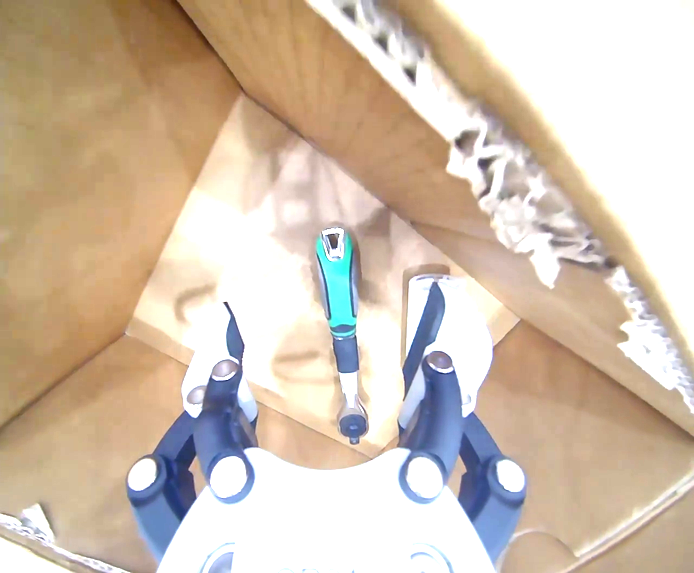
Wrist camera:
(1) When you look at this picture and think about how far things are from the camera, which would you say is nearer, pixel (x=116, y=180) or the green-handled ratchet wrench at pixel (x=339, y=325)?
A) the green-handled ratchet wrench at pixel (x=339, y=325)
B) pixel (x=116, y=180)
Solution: B
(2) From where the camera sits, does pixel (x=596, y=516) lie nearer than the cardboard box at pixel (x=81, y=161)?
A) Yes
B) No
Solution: B
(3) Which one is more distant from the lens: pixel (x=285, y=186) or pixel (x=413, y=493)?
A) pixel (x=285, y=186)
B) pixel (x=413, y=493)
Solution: A
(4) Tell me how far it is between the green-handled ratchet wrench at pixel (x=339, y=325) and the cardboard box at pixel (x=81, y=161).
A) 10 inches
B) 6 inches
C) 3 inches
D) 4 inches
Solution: B
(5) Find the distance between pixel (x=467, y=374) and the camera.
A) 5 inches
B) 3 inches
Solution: B
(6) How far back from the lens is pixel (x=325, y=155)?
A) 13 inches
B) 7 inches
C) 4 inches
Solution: B
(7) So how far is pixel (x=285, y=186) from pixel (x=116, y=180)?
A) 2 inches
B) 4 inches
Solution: B
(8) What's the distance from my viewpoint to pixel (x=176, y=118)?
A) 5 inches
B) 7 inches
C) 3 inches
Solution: A
